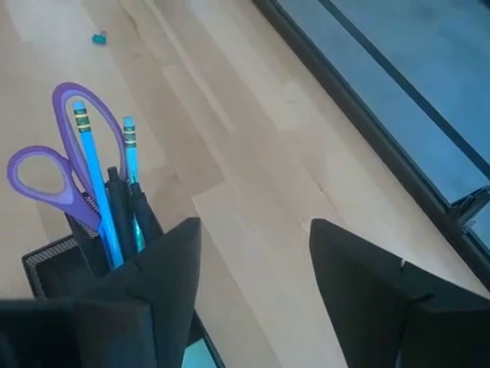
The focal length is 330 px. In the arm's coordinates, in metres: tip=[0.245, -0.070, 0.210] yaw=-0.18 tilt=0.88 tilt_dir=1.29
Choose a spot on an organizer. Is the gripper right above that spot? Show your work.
Organizer: pixel (55, 260)
Going straight down, the gripper lands at: (209, 323)
Error right in the picture: about -0.136 m
Error up in the picture: about 0.043 m
Picture right, in the arm's axes = (cos(yaw), sin(yaw)) = (cos(-0.18), sin(-0.18)) = (0.984, -0.179)
Picture up, in the arm's axes = (-sin(yaw), cos(yaw)) = (0.179, 0.984)
Move = error right * picture right + error up * picture up = -0.136 * (0.984, -0.179) + 0.043 * (0.179, 0.984) = (-0.126, 0.067) m
New position = tip + move = (0.245, -0.070) + (-0.126, 0.067) = (0.119, -0.003) m
Distance to move = sqrt((-0.126)^2 + 0.067^2) = 0.143 m
Lined up (within 0.02 m)? 0.143 >= 0.02, so no
